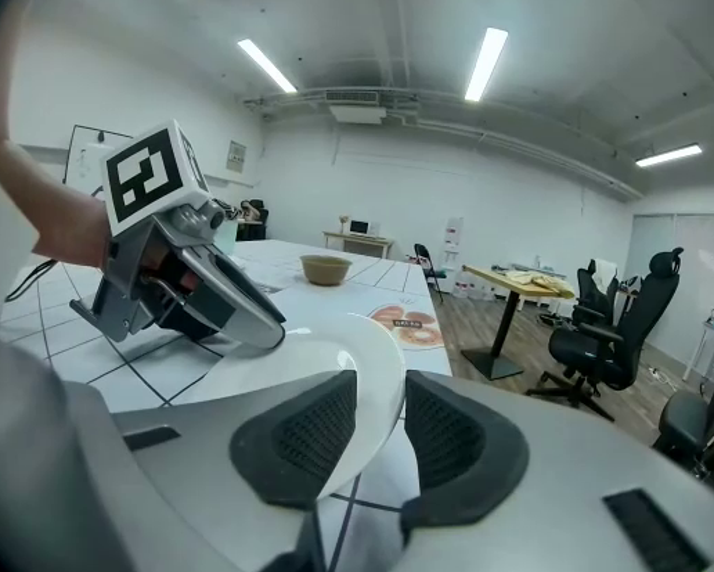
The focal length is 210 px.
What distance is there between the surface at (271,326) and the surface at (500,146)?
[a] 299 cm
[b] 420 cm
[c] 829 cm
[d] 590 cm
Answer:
b
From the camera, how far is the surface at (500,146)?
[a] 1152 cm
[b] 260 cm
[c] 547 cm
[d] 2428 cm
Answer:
b
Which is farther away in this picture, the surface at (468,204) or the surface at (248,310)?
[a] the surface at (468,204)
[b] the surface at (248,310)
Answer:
a
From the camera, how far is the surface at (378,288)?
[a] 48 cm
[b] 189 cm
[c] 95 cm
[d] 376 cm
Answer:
a
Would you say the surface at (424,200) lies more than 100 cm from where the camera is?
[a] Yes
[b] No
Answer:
a
